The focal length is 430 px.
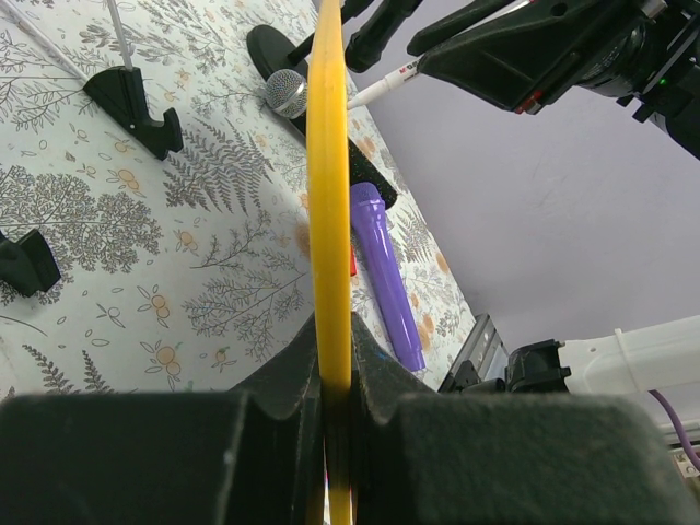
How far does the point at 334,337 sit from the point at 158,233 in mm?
263

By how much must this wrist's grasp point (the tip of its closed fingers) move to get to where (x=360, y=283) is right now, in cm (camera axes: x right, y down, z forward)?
(2.3, 0.2, 35.1)

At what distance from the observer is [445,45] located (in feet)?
0.808

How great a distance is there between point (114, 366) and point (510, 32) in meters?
0.298

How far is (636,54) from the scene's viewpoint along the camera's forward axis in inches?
11.54

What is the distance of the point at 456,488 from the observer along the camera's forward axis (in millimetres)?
30

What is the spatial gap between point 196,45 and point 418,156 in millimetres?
464

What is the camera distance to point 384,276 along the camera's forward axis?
0.506 m

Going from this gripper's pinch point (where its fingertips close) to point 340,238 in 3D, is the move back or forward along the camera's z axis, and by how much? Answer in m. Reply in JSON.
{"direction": "back", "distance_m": 0.080}

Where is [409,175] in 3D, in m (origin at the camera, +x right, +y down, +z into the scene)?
(0.129, -0.172, 0.811)

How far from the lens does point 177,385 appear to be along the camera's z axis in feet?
0.892

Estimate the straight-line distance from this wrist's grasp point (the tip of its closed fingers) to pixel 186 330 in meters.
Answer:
0.180

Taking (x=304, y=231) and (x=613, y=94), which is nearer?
(x=613, y=94)

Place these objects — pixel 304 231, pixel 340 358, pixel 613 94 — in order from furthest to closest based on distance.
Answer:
pixel 304 231 → pixel 613 94 → pixel 340 358

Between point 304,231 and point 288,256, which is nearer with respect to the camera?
point 288,256

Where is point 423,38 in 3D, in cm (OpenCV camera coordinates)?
(4.9, -13.6, 25.4)

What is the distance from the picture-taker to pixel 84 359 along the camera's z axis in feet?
0.768

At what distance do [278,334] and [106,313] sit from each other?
0.141 meters

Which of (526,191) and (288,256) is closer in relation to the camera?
(288,256)

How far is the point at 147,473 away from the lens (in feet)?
0.098

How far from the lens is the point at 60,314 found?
23.4cm

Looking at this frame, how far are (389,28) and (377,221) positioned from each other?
253mm

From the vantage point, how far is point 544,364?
0.496m

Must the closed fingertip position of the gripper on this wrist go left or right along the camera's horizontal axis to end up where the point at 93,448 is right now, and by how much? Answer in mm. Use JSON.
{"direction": "left", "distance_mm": 17}

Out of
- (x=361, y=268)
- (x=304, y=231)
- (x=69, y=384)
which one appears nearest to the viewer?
(x=69, y=384)

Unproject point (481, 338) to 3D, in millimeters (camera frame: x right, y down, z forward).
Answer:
(244, 125, 744)

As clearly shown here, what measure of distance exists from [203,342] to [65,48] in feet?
0.772
